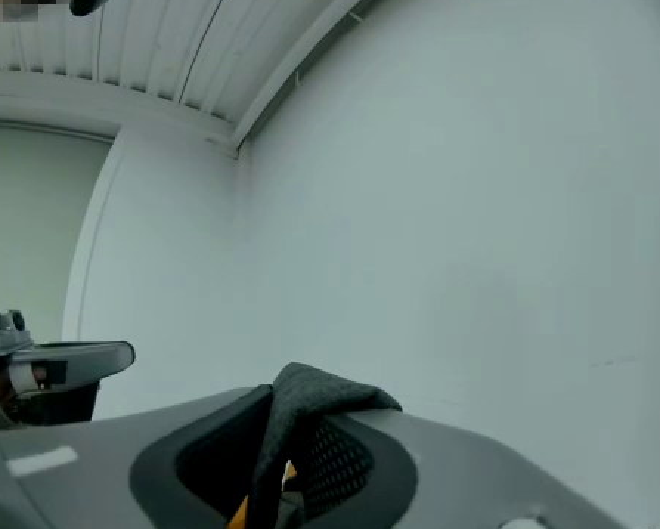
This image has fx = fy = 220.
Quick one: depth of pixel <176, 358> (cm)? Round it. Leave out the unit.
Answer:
101
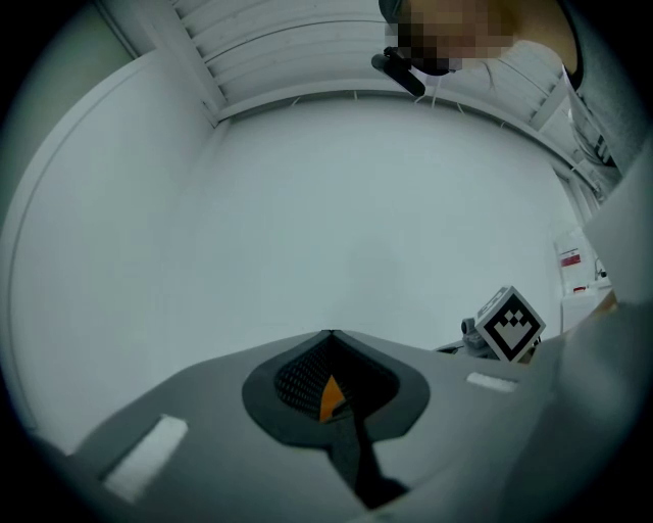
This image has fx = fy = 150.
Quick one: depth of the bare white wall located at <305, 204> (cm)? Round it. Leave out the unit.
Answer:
74
